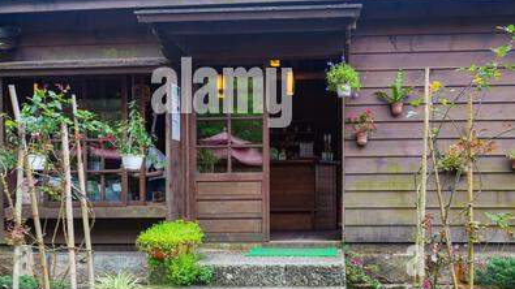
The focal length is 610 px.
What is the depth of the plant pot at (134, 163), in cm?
665.6
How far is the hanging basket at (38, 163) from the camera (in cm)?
582.4
